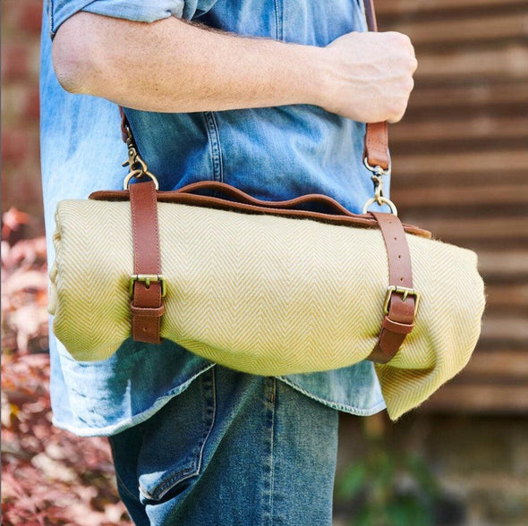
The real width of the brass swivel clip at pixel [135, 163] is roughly 22 mm.
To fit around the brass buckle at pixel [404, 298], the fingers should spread 33 mm.
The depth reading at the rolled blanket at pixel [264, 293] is 1116 mm.
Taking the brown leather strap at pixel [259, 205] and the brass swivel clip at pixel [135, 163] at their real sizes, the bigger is the brown leather strap.
